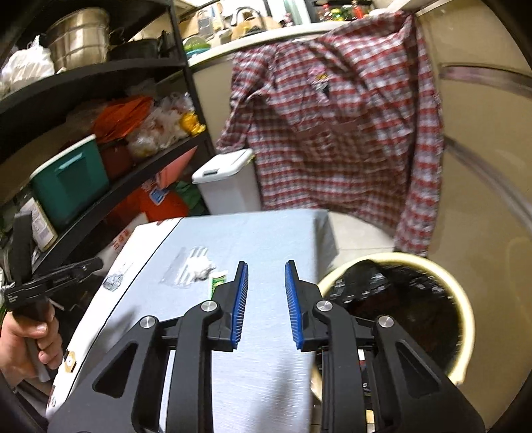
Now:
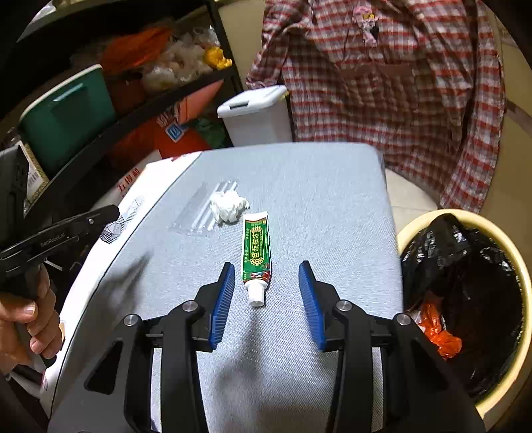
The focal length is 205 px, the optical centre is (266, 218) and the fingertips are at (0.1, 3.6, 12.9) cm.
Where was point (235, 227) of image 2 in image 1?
[206, 282]
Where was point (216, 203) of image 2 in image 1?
[191, 266]
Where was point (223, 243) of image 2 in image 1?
[197, 293]
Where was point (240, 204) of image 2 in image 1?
[208, 266]
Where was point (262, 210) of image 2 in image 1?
[224, 270]
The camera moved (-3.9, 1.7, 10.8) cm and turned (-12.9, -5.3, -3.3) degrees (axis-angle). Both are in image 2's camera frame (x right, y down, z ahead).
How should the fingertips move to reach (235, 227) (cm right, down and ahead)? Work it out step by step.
Match in image 1: (206, 282)
Lens distortion: too large to triangulate
Depth: about 23.7 cm
Right of the camera = (x - centre x) * depth / focal length = (235 - 266) * 23.7 / 205 = -3.6 cm
Down from the camera = (y - centre y) * depth / focal length = (227 - 218) * 23.7 / 205 = 1.0 cm
Offset = (right, down, depth) - fingertips = (-3.6, 1.0, 23.7) - (0.1, 3.6, 12.9) = (-3.7, -2.6, 10.8) cm
Between the fingers? no
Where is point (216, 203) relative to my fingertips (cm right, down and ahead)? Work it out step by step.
Match in image 1: (191, 266)
Lens distortion: too large to triangulate
Depth: about 23.3 cm
Right of the camera = (x - centre x) * depth / focal length = (216 - 266) * 23.3 / 205 = -5.7 cm
Down from the camera = (y - centre y) * depth / focal length = (203 - 218) * 23.3 / 205 = -1.7 cm
Offset = (right, down, depth) - fingertips = (-5.7, -1.7, 23.3) - (0.1, 3.6, 12.9) = (-5.8, -5.3, 10.4) cm
Between the fingers? no
